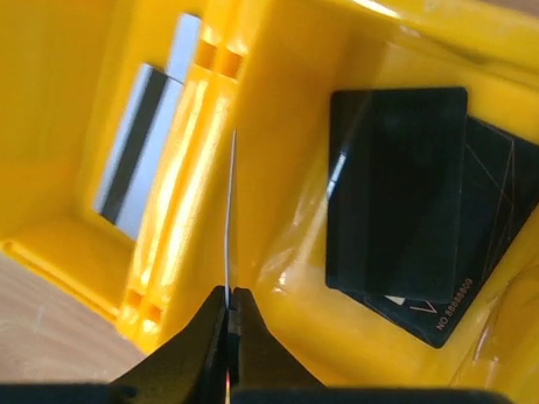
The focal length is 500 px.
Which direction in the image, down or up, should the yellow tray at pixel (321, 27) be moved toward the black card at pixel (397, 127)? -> down
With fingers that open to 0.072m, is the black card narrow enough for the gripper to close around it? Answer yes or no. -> yes
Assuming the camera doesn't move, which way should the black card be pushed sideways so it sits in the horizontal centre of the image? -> left
